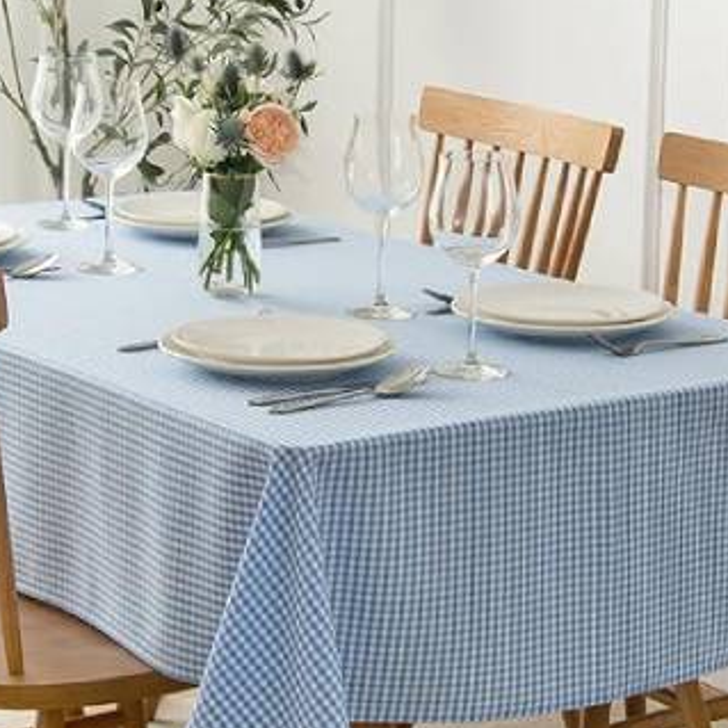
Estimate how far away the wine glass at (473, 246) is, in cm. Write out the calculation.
Opposite edges: (472, 146), (472, 382)
True size ≈ 26.4 cm
Size in the image = 382 − 146 = 236 px
Focal length ≈ 2300 px
Distance = focal length × true size ÷ size in the image = 2300 × 26.4 ÷ 236 = 257.3 cm
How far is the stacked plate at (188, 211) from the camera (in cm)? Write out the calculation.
Opposite edges: (115, 214), (291, 214)
True size ≈ 26.1 cm
Size in the image = 291 − 115 = 176 px
Distance = focal length × true size ÷ size in the image = 2300 × 26.1 ÷ 176 = 341.1 cm
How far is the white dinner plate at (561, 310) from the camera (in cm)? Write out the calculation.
Opposite edges: (454, 296), (664, 320)
True size ≈ 25.5 cm
Size in the image = √((664 − 454)² + (320 − 296)²) = 211 px
Distance = focal length × true size ÷ size in the image = 2300 × 25.5 ÷ 211 = 278.0 cm
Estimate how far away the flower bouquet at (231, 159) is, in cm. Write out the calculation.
Opposite edges: (254, 44), (206, 290)
True size ≈ 31.2 cm
Size in the image = √((254 − 206)² + (290 − 44)²) = 251 px
Distance = focal length × true size ÷ size in the image = 2300 × 31.2 ÷ 251 = 285.9 cm
